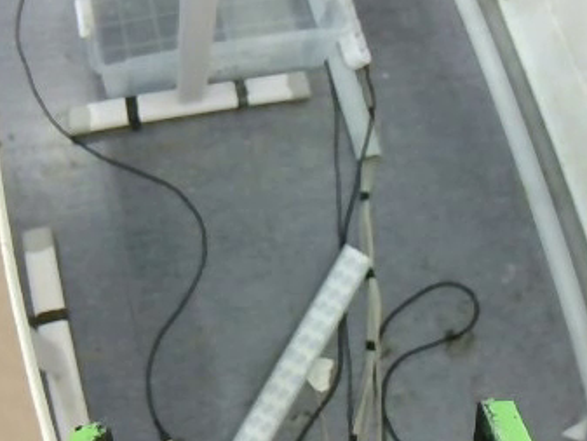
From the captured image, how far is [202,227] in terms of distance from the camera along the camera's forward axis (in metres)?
1.232

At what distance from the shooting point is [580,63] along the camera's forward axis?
3.965 feet

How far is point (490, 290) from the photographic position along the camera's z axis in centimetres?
128.8

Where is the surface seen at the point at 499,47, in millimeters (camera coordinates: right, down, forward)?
(492, -424, 1447)

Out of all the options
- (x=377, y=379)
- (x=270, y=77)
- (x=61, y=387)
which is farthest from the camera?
(x=270, y=77)

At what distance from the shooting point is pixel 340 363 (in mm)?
1193

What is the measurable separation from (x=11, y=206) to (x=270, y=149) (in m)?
0.541

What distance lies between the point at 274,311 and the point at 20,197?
55.7 cm

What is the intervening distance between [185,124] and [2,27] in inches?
19.72

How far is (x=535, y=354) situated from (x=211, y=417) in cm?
68.7

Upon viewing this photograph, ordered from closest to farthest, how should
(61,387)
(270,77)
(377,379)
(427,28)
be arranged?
(61,387)
(377,379)
(270,77)
(427,28)

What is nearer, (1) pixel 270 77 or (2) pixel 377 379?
(2) pixel 377 379

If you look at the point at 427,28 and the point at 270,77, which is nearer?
the point at 270,77

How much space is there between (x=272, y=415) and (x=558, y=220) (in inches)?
29.91

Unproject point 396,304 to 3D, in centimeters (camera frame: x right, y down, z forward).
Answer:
(20.5, 16.6, 124.7)

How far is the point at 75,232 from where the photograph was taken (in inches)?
46.81

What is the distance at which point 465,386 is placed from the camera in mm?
1219

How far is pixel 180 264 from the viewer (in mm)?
1203

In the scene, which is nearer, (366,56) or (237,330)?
(237,330)

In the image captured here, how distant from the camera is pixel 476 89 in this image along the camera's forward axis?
1.433 metres

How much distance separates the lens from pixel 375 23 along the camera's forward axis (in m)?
1.441

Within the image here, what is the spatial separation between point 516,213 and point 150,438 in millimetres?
904

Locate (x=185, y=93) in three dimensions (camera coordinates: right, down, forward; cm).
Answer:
(-21.9, -25.8, 125.5)
